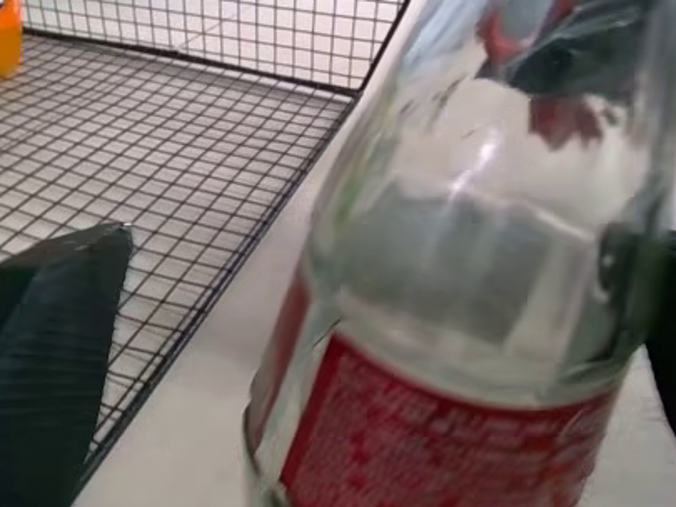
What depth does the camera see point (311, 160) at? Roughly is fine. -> 33 cm
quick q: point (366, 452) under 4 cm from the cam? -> no
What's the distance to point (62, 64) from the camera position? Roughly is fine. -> 40 cm
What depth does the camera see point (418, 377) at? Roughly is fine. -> 8 cm
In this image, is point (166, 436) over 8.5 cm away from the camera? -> yes
